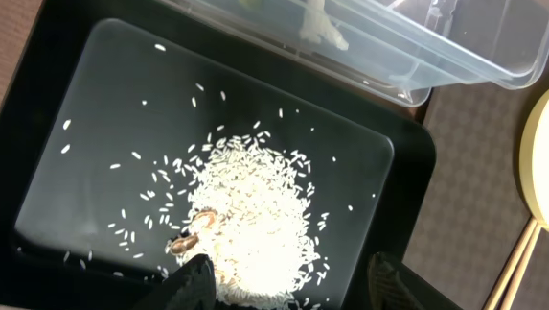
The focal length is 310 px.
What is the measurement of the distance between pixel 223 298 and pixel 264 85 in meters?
0.163

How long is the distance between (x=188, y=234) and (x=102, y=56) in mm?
134

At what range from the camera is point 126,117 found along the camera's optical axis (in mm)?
216

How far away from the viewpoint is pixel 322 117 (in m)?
0.250

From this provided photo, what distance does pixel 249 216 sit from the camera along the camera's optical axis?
0.236 meters

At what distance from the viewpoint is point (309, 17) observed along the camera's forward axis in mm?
191

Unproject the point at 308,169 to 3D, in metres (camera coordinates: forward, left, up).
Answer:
(0.249, -0.027, -0.012)

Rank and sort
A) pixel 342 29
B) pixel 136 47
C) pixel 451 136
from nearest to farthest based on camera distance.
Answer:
pixel 342 29 < pixel 136 47 < pixel 451 136

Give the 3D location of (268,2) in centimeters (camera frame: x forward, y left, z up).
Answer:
(19.4, 0.3, 9.4)

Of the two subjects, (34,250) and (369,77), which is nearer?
(34,250)

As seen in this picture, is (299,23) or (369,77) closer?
(299,23)

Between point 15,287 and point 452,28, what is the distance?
14.33 inches

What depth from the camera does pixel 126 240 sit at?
219mm

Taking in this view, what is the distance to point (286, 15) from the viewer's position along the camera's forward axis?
20.1 centimetres

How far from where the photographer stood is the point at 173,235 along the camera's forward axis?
226 millimetres

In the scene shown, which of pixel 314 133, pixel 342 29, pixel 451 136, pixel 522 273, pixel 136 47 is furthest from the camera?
pixel 522 273

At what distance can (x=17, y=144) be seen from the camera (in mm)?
186

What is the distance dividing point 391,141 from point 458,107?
80 mm

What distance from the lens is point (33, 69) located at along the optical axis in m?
0.177

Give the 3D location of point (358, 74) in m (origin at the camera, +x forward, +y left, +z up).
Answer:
(0.248, -0.068, 0.065)

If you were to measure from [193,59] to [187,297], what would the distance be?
0.607ft

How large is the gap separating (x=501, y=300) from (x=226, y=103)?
0.341m
